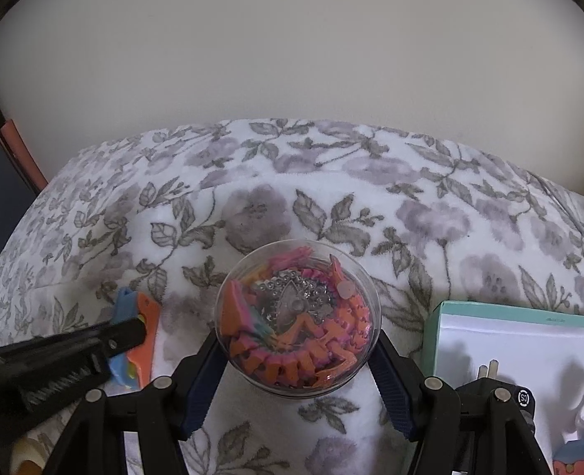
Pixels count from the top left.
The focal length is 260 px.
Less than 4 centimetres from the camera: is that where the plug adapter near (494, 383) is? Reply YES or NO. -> NO
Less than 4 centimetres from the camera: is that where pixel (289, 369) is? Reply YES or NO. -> NO
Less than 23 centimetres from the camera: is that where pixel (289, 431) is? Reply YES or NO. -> YES
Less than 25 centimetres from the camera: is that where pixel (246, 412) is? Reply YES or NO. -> YES
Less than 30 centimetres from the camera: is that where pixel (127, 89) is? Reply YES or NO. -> NO
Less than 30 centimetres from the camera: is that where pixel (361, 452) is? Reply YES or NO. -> YES
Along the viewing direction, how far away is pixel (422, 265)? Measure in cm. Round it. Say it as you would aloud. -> seventeen centimetres
